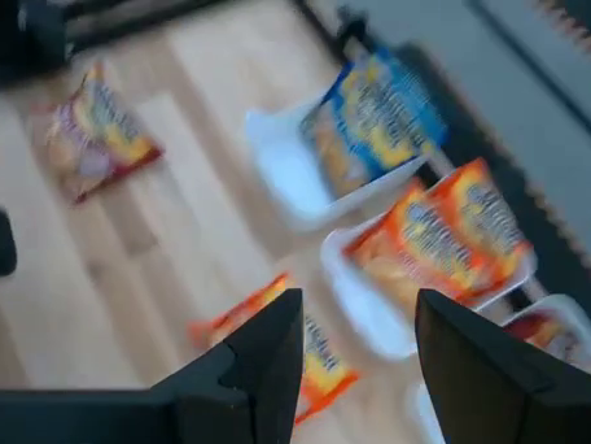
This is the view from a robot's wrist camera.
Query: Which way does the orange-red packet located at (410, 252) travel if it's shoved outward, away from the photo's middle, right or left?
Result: right
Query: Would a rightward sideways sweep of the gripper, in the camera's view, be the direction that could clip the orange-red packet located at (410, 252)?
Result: yes
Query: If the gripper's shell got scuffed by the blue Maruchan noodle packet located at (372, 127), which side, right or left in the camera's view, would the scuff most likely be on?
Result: right
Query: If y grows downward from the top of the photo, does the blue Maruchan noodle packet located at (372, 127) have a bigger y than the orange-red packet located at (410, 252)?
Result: no
